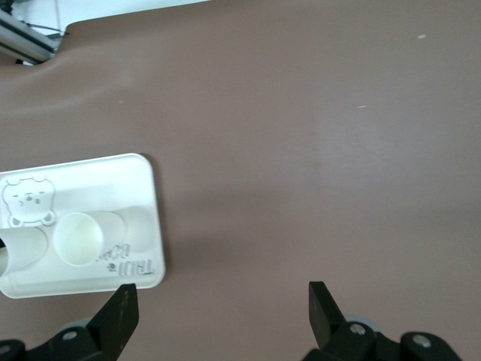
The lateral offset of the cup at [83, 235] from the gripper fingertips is 0.222 m to the left.
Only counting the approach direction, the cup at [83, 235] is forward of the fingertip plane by 0.262 m.
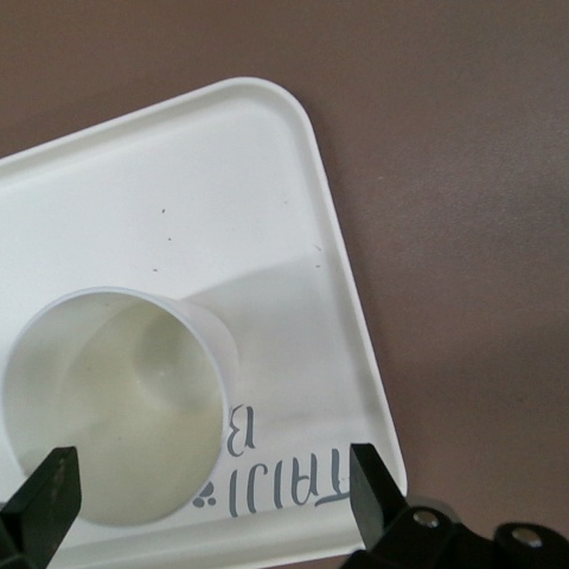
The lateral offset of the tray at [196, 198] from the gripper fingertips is 0.012 m to the left.
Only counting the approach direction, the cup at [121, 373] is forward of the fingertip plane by 0.051 m.
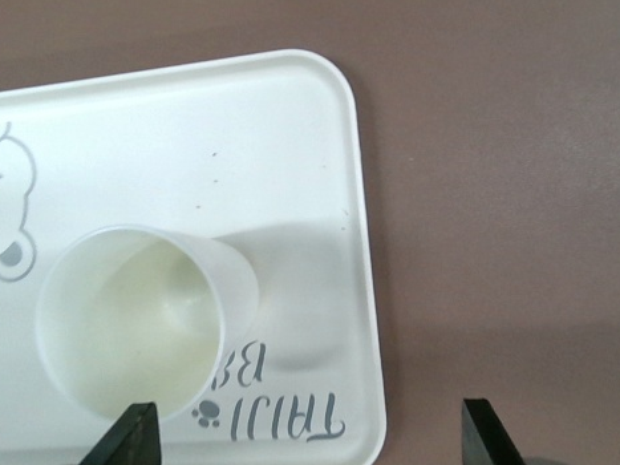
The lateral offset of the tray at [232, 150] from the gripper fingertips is 0.047 m to the left.
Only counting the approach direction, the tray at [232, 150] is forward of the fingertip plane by 0.119 m.
